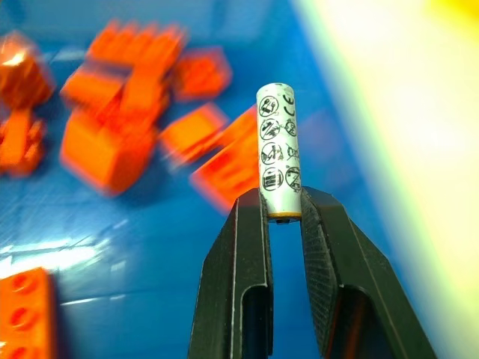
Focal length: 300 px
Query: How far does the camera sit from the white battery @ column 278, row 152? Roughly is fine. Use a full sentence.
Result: The white battery @ column 278, row 152 is at a depth of 4 inches.
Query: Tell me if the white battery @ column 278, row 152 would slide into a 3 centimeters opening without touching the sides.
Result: yes
